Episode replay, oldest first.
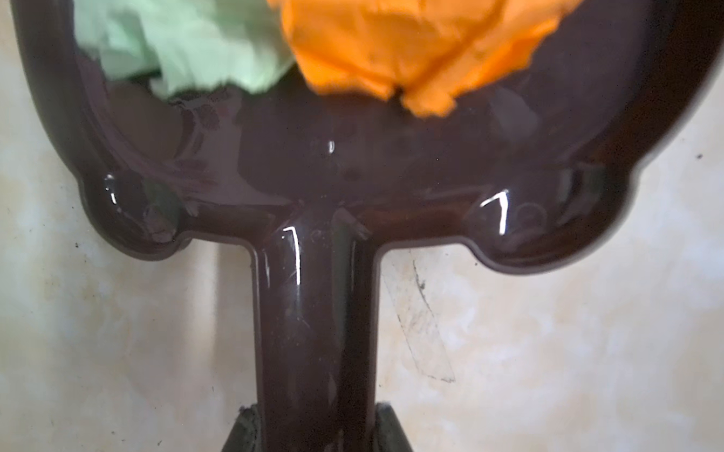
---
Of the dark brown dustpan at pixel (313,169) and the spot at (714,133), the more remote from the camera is the spot at (714,133).
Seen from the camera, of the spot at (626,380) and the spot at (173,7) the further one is the spot at (626,380).
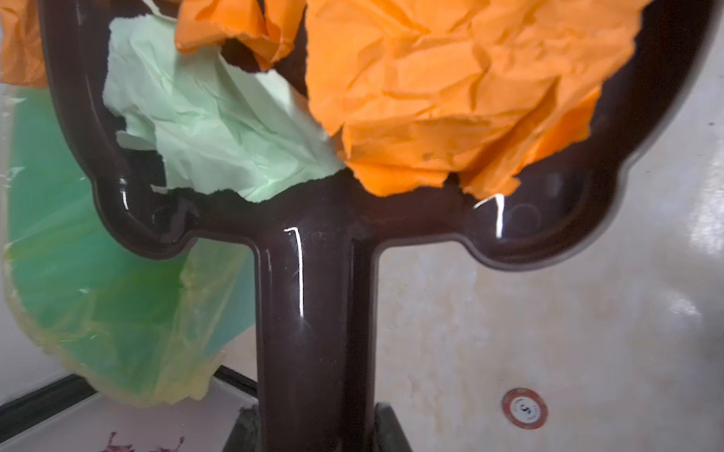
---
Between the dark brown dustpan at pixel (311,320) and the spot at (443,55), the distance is six centimetres.
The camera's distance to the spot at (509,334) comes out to forty centimetres.
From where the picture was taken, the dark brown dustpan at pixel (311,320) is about nine centimetres away.
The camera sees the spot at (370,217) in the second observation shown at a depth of nine centimetres.
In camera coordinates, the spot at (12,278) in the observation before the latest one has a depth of thirteen centimetres.
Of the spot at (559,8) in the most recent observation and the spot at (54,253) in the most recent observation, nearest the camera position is the spot at (559,8) in the most recent observation.
